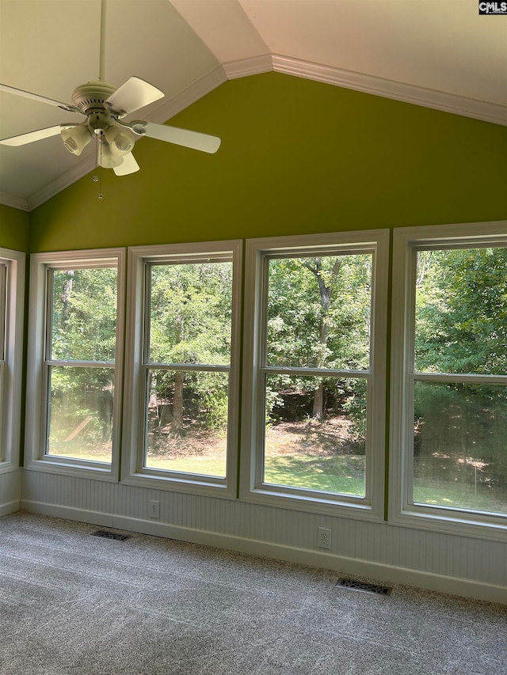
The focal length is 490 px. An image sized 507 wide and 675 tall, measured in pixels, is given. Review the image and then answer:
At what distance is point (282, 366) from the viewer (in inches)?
139

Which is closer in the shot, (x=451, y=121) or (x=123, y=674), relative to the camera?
(x=123, y=674)

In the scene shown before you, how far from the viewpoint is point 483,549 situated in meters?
2.89

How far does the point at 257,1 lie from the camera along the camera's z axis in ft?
9.04

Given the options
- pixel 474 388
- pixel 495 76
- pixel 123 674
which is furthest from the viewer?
pixel 474 388

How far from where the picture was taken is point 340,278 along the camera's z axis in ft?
11.0

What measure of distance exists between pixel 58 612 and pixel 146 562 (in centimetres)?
72

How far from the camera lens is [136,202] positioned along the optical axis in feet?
12.8

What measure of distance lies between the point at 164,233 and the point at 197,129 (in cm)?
81

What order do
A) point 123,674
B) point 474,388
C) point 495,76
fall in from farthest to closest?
point 474,388 → point 495,76 → point 123,674

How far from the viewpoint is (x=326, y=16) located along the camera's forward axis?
2635 mm

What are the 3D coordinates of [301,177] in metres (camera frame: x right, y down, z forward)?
(0.33, -1.09, 3.37)

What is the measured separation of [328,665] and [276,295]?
7.28ft

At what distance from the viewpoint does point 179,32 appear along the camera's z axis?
3.18 meters

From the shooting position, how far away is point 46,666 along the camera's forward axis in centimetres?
220

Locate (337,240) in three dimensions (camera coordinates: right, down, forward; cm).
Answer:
(56, -64, 325)

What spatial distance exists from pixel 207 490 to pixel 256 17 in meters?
3.12

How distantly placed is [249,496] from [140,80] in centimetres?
271

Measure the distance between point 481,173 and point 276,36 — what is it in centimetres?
152

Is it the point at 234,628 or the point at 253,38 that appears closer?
the point at 234,628

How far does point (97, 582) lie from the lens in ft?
9.75

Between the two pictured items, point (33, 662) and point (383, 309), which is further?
point (383, 309)

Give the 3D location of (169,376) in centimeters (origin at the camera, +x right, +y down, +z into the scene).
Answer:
(-66, 31, 389)
